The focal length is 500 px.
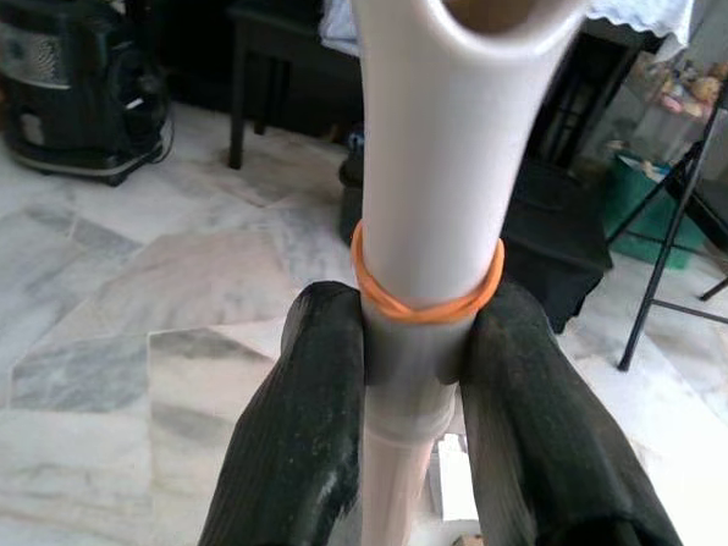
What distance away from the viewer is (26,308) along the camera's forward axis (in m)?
0.968

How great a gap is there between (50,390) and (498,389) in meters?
0.991

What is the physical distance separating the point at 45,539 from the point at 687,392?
1.365 metres

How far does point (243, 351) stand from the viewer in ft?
3.303

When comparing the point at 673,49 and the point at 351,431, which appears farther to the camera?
the point at 673,49

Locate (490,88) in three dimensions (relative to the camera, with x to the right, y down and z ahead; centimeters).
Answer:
(1.5, -2.2, 5.8)

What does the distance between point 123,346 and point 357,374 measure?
1.004m

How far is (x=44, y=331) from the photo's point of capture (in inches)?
37.09

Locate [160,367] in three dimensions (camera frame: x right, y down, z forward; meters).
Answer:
(-0.381, 0.176, 0.941)

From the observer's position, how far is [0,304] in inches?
37.88

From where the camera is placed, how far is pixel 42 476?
76.5 centimetres

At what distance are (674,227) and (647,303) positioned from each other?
191 mm

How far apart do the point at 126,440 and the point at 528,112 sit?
3.025 ft

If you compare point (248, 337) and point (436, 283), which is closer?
point (436, 283)

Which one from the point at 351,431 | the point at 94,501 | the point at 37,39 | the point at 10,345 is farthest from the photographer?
the point at 37,39

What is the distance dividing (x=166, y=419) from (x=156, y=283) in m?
0.335

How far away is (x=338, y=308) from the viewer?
7.9 centimetres

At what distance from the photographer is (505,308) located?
8.0cm

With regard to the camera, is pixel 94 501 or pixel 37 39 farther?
pixel 37 39

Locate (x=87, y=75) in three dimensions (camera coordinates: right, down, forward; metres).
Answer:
(-0.633, -0.453, 1.151)

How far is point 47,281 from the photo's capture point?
1.024 meters

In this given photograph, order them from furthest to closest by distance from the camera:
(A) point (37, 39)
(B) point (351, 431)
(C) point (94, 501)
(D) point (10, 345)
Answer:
(A) point (37, 39) → (D) point (10, 345) → (C) point (94, 501) → (B) point (351, 431)

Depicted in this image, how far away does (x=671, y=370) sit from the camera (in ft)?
4.194
